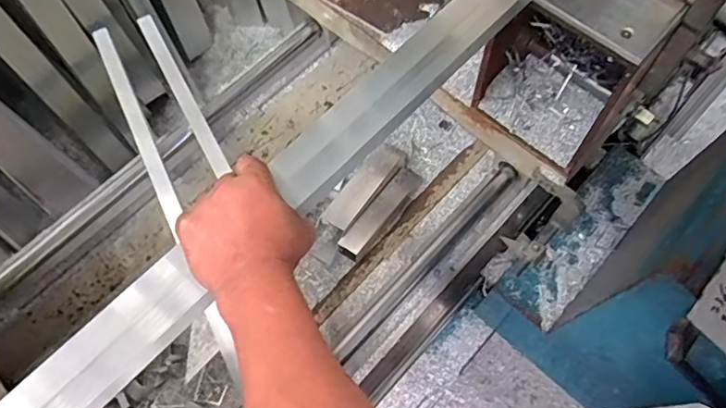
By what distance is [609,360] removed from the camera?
0.78 m

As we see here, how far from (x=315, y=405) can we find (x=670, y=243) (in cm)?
45.1

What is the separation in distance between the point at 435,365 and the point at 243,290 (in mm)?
743

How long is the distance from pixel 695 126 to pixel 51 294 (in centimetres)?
167.2

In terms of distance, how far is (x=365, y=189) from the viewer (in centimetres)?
98.8

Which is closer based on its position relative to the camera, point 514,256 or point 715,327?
point 715,327

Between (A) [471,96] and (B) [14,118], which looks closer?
(A) [471,96]

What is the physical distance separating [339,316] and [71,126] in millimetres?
914

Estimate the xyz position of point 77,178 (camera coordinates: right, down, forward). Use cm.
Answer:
(-67.8, -6.1, 136.9)

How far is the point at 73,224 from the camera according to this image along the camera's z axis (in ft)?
2.98

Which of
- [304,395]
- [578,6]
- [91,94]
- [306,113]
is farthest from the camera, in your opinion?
[91,94]

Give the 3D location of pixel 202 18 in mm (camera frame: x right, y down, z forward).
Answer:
(-463, -533, 1658)

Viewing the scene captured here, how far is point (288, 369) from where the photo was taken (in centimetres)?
34.5

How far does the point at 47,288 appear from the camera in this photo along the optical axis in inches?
35.48

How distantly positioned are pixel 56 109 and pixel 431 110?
35.03 inches

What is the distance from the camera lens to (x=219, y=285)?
42.8 centimetres

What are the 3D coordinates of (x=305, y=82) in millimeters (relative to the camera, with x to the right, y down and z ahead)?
(-106, -224, 1057)

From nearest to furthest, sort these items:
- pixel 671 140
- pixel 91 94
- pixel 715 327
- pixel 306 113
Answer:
pixel 715 327 < pixel 306 113 < pixel 91 94 < pixel 671 140

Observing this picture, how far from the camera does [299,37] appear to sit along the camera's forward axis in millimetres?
1059

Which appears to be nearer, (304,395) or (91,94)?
(304,395)

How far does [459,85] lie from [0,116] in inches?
38.55

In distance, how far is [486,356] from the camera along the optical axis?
1.37 metres

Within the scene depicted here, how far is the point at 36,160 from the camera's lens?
1301mm
